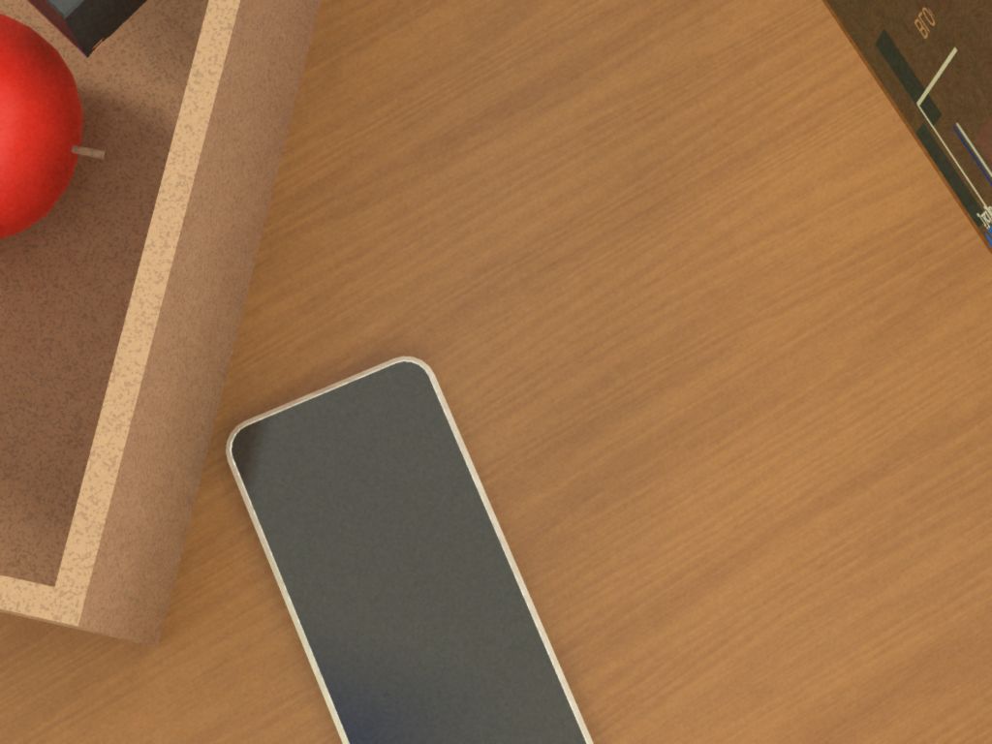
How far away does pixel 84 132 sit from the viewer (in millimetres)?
629

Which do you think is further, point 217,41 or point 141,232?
point 141,232

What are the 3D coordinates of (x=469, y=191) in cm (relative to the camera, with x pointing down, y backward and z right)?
(-5.9, -62.9, -0.9)

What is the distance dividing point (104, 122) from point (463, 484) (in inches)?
6.65

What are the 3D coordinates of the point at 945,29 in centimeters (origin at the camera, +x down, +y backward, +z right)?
(-21.2, -118.6, 27.8)

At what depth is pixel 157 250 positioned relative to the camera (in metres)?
0.502

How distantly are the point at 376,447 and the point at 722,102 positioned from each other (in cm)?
16.2

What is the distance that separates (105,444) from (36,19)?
0.671ft

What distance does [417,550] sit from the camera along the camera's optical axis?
0.599m

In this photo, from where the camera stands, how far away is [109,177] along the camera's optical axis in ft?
2.055

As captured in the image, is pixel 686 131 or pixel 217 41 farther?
pixel 686 131

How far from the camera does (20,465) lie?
23.97 inches

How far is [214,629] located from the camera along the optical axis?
0.602 meters

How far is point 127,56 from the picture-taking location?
0.634m

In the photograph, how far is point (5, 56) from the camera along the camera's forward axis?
56.6cm

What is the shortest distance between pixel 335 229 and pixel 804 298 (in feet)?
0.506

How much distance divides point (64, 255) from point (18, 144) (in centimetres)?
6.3

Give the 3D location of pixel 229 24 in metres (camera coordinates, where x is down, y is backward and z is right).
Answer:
(-0.093, -0.513, -0.071)

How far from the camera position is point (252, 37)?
54.1 cm

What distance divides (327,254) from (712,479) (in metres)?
0.144
